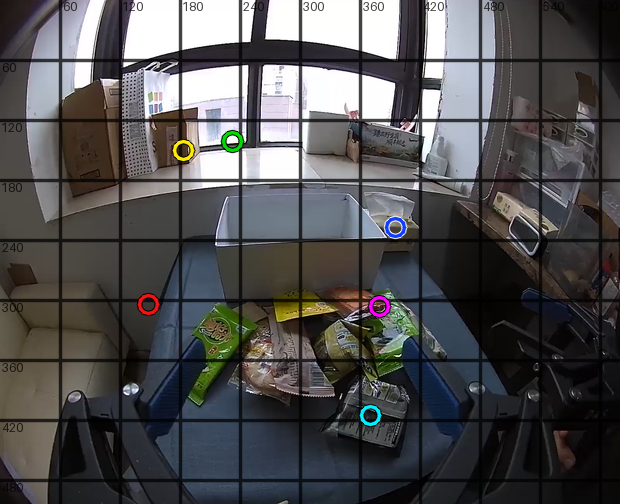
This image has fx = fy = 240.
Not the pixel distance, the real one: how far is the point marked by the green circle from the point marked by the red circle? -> 0.781 metres
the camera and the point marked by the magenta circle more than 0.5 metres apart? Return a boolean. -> false
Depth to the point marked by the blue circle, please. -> 0.534 metres
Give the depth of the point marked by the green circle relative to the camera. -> 0.950 metres
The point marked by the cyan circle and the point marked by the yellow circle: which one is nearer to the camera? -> the point marked by the cyan circle
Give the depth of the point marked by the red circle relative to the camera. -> 0.685 metres
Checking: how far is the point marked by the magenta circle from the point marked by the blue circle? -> 0.297 metres
